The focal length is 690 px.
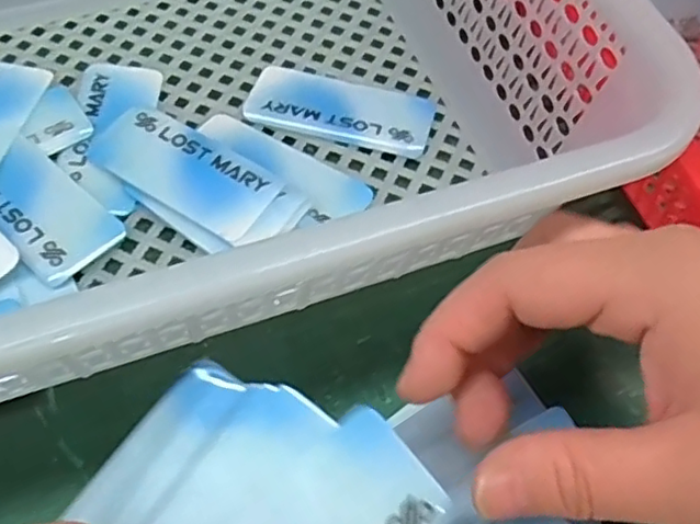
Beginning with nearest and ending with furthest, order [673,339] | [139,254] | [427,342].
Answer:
[673,339] < [427,342] < [139,254]

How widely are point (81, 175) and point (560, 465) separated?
216 millimetres

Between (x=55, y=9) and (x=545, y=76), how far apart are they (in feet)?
0.786

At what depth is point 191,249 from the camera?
271 mm

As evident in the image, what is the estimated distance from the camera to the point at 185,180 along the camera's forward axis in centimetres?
27.9

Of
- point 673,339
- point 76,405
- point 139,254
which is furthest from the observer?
point 139,254

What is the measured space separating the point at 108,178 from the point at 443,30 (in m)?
0.170

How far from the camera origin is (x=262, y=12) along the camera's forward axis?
1.138 ft

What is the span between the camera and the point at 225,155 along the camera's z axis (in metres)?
0.284

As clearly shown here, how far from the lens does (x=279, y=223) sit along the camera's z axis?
26.7 cm

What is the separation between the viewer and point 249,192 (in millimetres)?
274

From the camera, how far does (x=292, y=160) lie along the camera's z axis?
0.953ft

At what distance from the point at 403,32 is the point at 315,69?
0.051m

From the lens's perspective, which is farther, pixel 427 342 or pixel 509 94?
pixel 509 94

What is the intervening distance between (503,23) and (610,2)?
0.193 feet

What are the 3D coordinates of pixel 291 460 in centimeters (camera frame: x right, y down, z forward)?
(-1.4, 4.6, 16.0)

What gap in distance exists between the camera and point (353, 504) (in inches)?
6.29

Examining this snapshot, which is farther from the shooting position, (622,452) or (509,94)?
(509,94)

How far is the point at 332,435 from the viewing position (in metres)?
0.163

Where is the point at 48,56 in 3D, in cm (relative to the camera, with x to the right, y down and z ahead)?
(-14.2, -9.7, 32.5)

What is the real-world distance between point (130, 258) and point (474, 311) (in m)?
0.153

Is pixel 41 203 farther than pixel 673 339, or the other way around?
pixel 41 203

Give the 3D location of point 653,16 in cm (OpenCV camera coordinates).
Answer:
(10.4, -8.4, 23.6)
